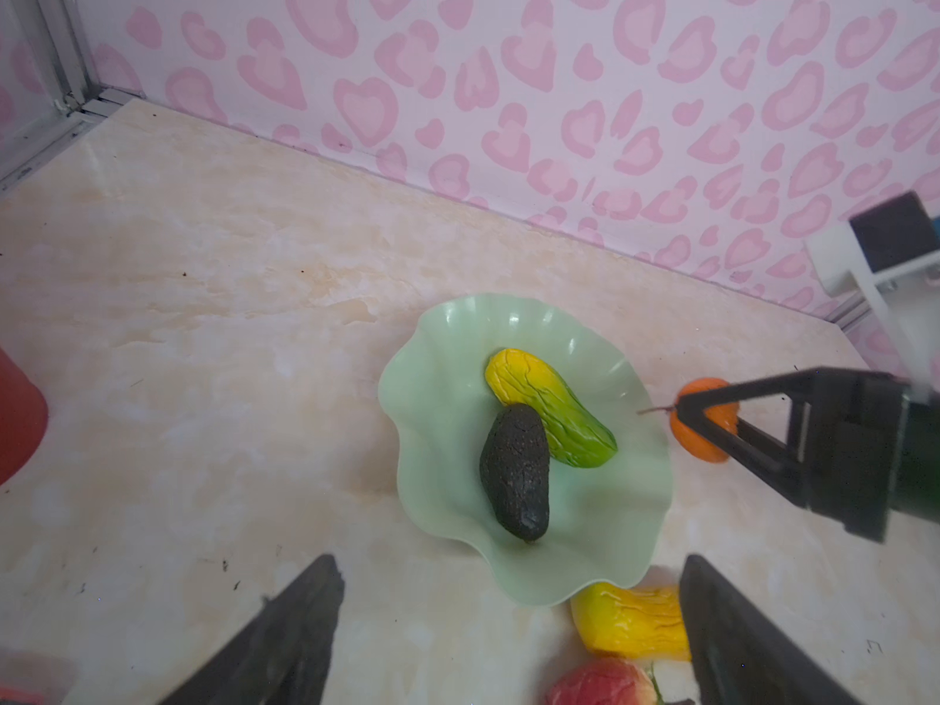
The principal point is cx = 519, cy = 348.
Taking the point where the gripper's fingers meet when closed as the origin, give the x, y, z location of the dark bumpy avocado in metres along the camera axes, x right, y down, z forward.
0.006, 0.014, 0.180
